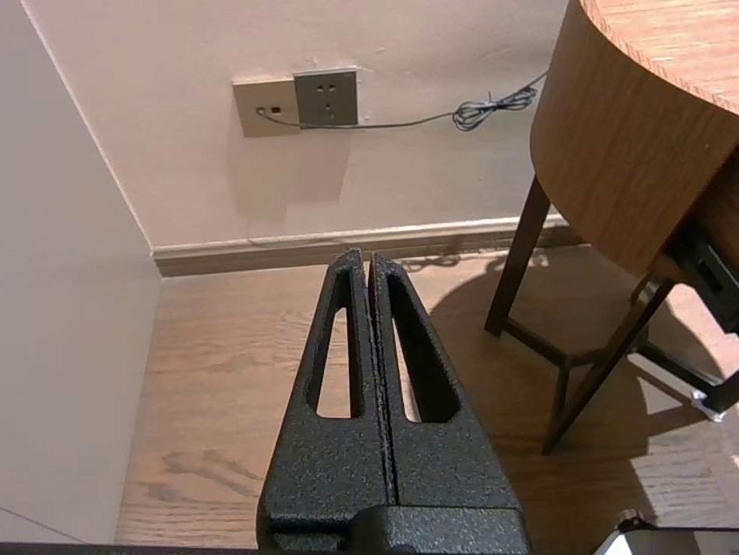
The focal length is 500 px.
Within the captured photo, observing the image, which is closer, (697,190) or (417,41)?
(697,190)

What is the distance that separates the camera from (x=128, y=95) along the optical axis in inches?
25.82

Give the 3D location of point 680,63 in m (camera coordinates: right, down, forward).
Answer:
(0.203, -0.140, 0.352)

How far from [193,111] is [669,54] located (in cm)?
56.0

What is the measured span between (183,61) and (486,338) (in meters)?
0.614

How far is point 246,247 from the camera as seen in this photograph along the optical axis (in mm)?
904

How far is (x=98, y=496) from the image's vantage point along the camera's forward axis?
2.024 ft

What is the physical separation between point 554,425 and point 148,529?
56.6cm

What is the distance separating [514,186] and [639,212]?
0.484m

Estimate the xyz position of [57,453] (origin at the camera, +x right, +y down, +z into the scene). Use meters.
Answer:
(-0.356, 0.201, 0.541)

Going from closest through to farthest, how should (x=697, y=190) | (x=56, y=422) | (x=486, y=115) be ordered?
(x=697, y=190) → (x=56, y=422) → (x=486, y=115)

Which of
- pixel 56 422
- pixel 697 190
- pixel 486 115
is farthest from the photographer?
pixel 486 115

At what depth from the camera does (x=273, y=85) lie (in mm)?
670

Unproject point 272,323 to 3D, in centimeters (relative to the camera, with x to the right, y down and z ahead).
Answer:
(-17.0, 7.9, 86.3)

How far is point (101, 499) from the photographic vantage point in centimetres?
62.4

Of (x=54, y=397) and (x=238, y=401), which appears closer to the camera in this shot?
(x=54, y=397)

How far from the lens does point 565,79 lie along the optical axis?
421 millimetres

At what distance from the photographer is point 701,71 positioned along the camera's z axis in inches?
13.60

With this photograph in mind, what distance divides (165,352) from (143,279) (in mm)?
130

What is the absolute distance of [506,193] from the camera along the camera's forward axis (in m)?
0.882

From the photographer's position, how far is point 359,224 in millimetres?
899

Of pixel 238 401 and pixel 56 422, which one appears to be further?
pixel 238 401

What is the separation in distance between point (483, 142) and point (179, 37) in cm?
45.4
